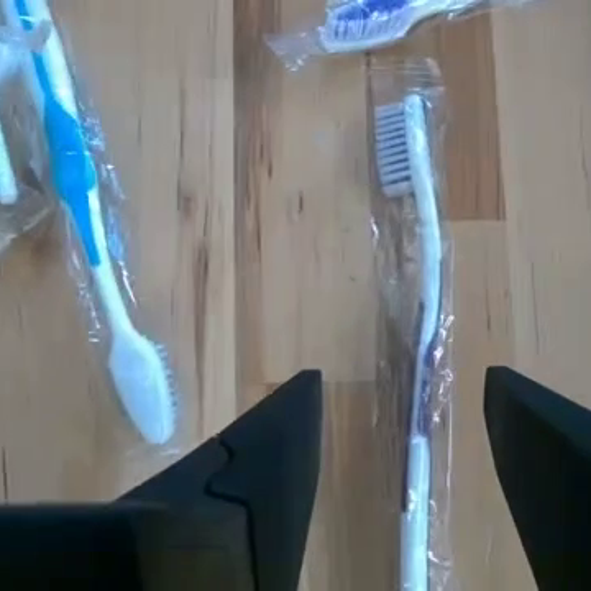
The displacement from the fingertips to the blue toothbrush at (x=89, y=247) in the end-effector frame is 9.0cm left, 1.4cm up and 5.4cm forward.
